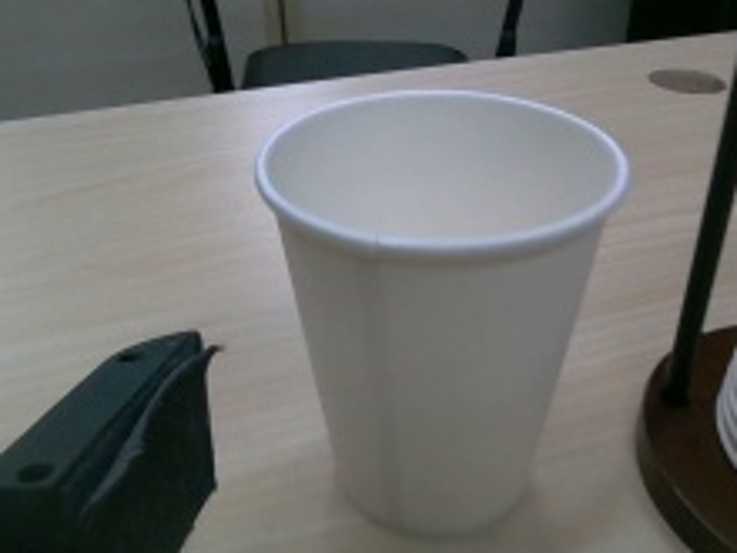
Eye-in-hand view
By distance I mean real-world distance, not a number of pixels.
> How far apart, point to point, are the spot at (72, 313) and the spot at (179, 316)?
0.038 m
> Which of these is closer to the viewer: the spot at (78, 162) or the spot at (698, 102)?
the spot at (78, 162)
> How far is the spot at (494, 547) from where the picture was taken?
0.174 m
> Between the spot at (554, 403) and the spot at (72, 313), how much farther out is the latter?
0.046 m
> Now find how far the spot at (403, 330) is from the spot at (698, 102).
0.375 m
